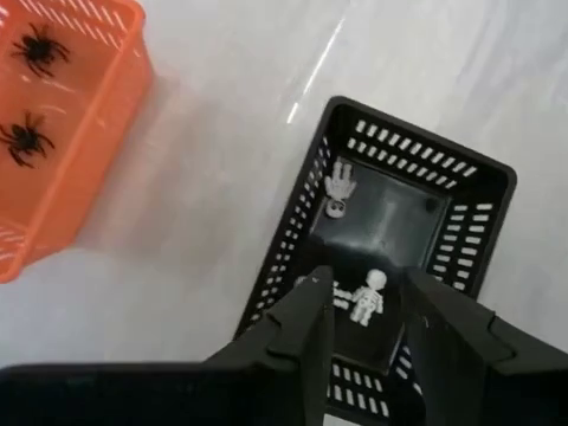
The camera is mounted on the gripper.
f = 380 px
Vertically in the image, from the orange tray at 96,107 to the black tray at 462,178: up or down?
Down.
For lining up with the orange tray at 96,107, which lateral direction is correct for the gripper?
Left.
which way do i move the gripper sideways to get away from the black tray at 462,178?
Left.
